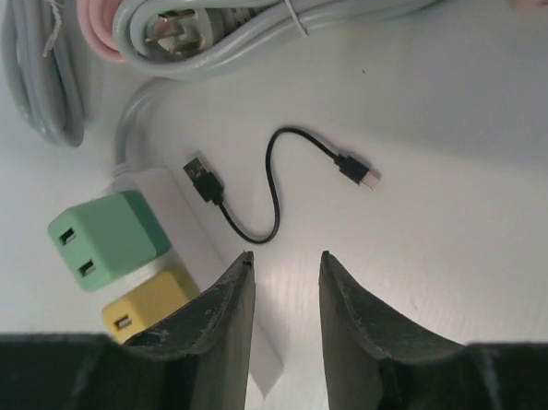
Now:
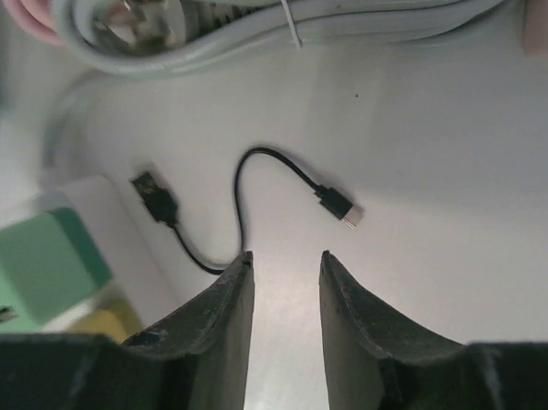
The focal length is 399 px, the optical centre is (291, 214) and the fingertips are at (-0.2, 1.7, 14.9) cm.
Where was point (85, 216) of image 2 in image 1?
[148, 198]
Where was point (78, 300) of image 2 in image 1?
[145, 262]
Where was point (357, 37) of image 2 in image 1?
[353, 18]
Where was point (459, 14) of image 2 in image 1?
out of view
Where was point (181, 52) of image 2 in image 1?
[210, 51]
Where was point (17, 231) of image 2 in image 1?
[97, 204]
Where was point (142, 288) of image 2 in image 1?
[195, 256]
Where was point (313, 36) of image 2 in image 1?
[315, 23]
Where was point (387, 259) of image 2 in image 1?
[405, 219]
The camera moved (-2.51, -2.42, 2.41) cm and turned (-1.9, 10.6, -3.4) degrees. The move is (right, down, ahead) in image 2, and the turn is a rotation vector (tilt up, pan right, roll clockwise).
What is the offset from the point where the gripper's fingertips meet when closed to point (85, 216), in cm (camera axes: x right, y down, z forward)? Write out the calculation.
Same point in image 1: (148, 198)
Lens distortion: small
Corrected for the turn = (148, 198) rotated by (1.9, -10.6, 3.4) degrees = (59, 171)
Shift in y = 171 - 216 = -45 px
Pixels from centre = 171 - 214 = -43 px
Depth = (focal length * move down - pixels from centre * move ahead) / shift = (399 * (-2.42) - (-43) * 2.41) / (-45) = (-965.58 - (-103.63)) / (-45) = -861.95 / (-45) = 19.2 cm
Right of the camera = (x - centre x) * depth / focal length = (85 - 291) * 19.2 / 399 = -9.9 cm
Down from the camera = (y - centre y) * depth / focal length = (216 - 214) * 19.2 / 399 = 0.1 cm
Offset = (right, down, depth) - fingertips = (-9.9, 0.1, 19.2) - (-0.2, 1.7, 14.9) = (-9.7, -1.6, 4.3) cm
Between the fingers? no
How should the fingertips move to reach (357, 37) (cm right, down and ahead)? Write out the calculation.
Same point in image 1: (353, 18)
Lens distortion: small
Corrected for the turn = (353, 18) rotated by (1.9, -10.6, 3.4) degrees = (291, 6)
Shift in x = 291 - 357 = -66 px
Pixels from centre = 291 - 291 = 0 px
Depth = (focal length * move right - pixels from centre * move ahead) / shift = (399 * (-2.51) - 0 * 2.41) / (-66) = (-1001.49 - 0) / (-66) = -1001.49 / (-66) = 15.2 cm
Right of the camera = (x - centre x) * depth / focal length = (357 - 291) * 15.2 / 399 = 2.5 cm
Down from the camera = (y - centre y) * depth / focal length = (37 - 214) * 15.2 / 399 = -6.7 cm
Offset = (right, down, depth) - fingertips = (2.5, -6.7, 15.2) - (-0.2, 1.7, 14.9) = (2.7, -8.4, 0.3) cm
Between the fingers? no
